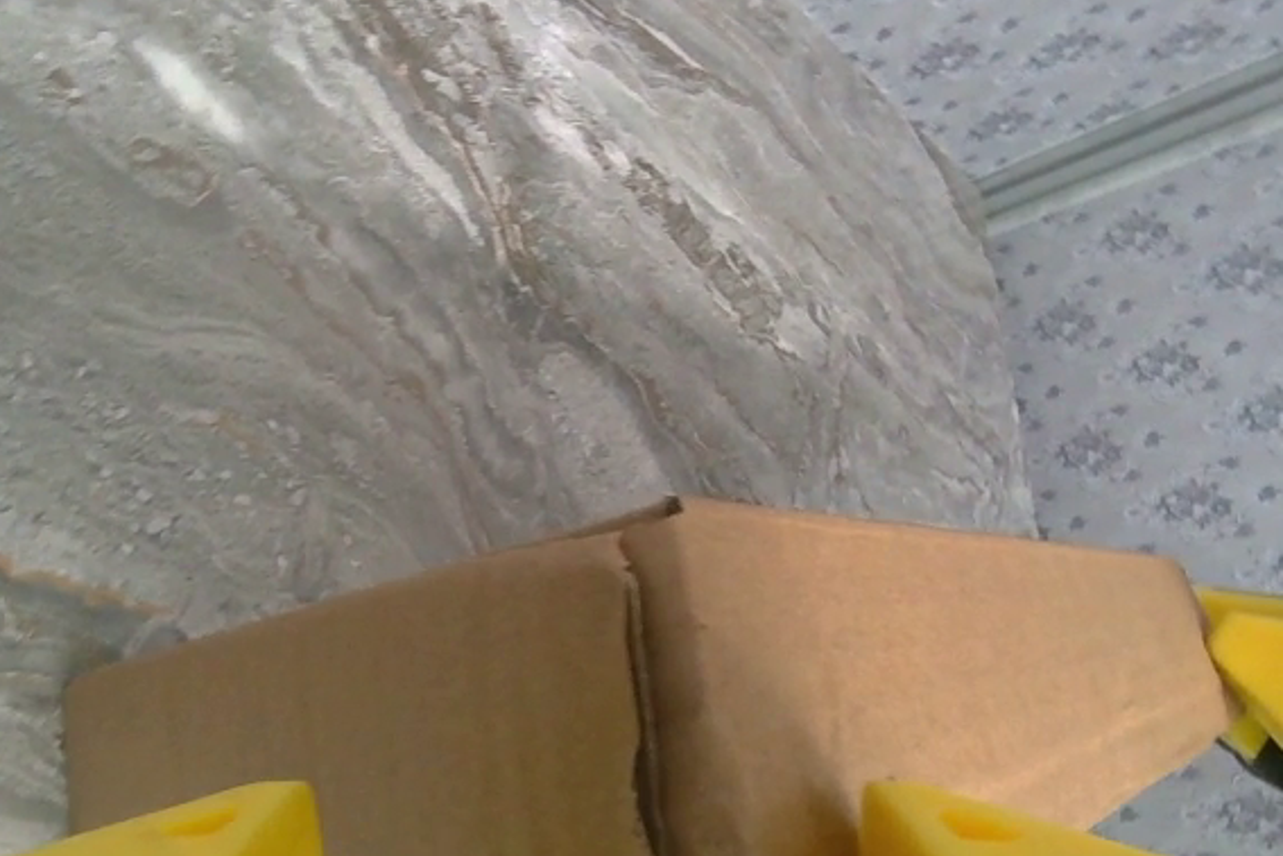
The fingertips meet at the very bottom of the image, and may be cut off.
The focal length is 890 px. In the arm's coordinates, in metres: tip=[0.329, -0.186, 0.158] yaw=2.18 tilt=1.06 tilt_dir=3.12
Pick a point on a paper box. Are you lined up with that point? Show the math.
Paper box: at (514, 746)
Going straight down, the gripper lands at: (582, 831)
Gap right in the image: about -0.004 m
Gap up in the image: about 0.009 m
Image right, in the arm's axes = (cos(yaw), sin(yaw)) = (cos(2.18), sin(2.18)) = (-0.572, 0.820)
Image up, in the arm's axes = (-sin(yaw), cos(yaw)) = (-0.820, -0.572)
Move = gap right * image right + gap up * image up = -0.004 * (-0.572, 0.820) + 0.009 * (-0.820, -0.572) = (-0.005, -0.008) m
New position = tip + move = (0.329, -0.186) + (-0.005, -0.008) = (0.324, -0.194) m
Distance to move = sqrt((-0.005)^2 + (-0.008)^2) = 0.009 m
Lined up (within 0.02 m)? 0.009 < 0.02, so yes
